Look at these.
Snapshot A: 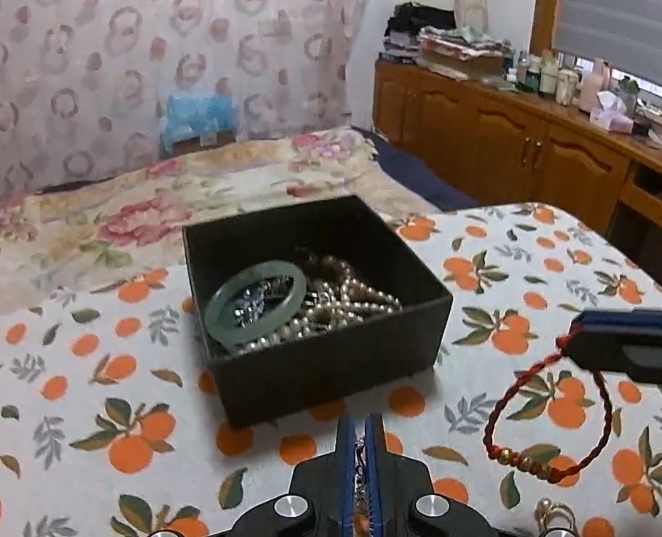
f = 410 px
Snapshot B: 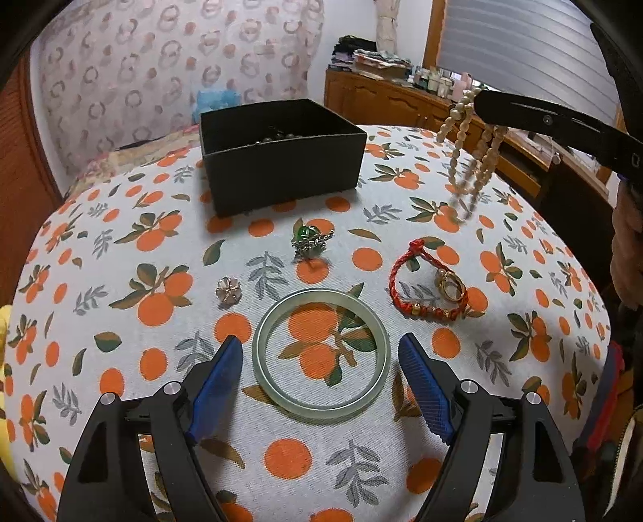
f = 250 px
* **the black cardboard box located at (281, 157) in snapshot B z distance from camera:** 161 millimeters.
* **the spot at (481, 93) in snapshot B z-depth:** 74 millimeters.
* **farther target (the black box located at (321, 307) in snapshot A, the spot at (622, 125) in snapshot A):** The spot at (622, 125) in snapshot A.
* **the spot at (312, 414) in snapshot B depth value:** 103 millimeters.
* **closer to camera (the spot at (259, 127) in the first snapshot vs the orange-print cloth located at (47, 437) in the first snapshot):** The orange-print cloth located at (47, 437) in the first snapshot.
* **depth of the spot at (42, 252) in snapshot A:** 892 millimeters.
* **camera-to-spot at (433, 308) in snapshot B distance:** 141 millimeters.
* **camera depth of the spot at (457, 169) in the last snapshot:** 289 millimeters.
